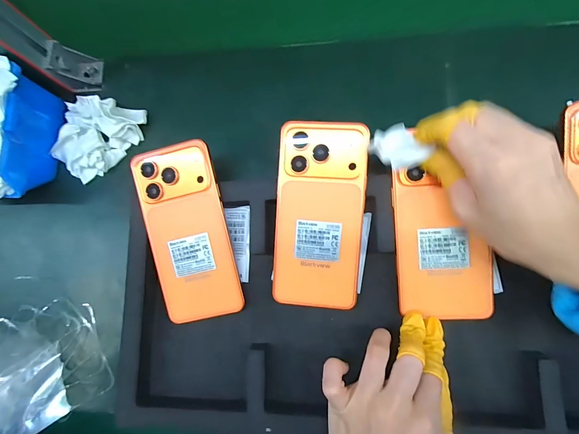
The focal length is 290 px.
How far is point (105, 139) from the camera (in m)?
0.31
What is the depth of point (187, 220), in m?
0.27
